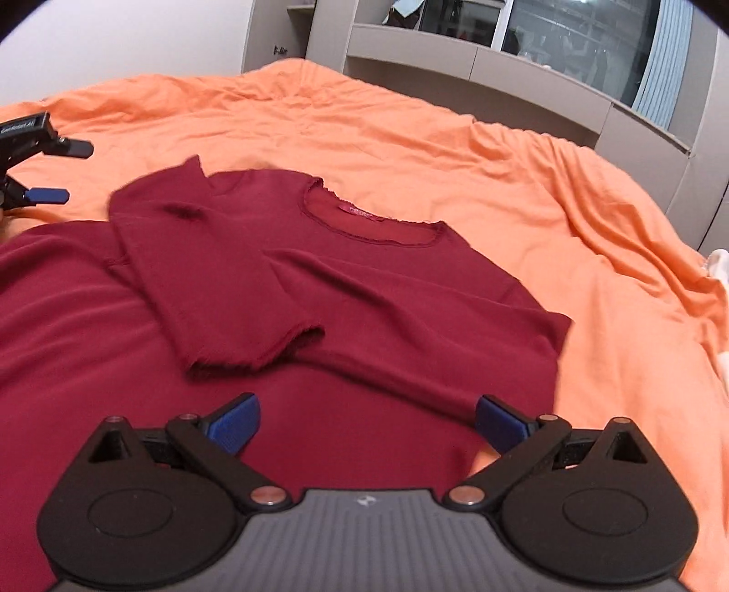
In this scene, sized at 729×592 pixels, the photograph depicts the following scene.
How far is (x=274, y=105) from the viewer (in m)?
0.855

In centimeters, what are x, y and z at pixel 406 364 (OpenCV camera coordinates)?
(2.3, 3.0, 20.5)

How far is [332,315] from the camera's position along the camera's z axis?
9.16 inches

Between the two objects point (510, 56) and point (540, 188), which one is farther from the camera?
point (510, 56)

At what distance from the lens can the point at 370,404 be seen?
0.598 feet

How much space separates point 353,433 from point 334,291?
4.82 inches

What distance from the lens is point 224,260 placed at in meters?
0.256

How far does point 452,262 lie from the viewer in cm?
33.4

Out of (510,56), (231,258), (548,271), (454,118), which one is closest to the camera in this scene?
(231,258)

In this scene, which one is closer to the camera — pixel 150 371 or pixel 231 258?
pixel 150 371

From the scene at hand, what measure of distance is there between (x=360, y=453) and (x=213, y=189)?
14.47 inches

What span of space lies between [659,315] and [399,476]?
46.4 centimetres

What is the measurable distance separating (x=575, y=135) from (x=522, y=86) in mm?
354

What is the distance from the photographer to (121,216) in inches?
10.87

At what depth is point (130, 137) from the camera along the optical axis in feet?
1.623

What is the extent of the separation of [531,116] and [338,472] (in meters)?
1.769

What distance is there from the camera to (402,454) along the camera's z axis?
160mm

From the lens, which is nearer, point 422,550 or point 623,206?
point 422,550

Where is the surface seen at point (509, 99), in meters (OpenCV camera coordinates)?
(0.691, -1.058, 1.304)

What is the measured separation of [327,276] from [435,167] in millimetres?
475

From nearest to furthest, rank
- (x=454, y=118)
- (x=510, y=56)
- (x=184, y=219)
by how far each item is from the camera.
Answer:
1. (x=184, y=219)
2. (x=454, y=118)
3. (x=510, y=56)

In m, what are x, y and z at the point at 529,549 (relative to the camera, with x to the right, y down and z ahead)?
(0.025, 0.037, 0.039)

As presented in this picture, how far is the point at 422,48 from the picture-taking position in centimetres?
127.2
